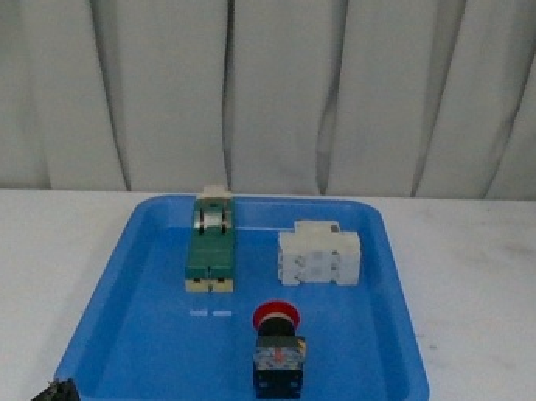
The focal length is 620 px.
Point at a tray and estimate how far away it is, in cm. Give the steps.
Position in the image: (160, 350)
Endpoints: (88, 305), (408, 314)
Span in pixels = sqrt((408 - 88)^2 + (314 - 305)^2) = 320 px
Physical span: about 26.5 cm
Distance = focal length * physical span / span in pixels = 620 * 26.5 / 320 = 51.3 cm
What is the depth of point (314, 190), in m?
0.759
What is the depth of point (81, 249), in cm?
65.1
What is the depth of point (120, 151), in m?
0.748
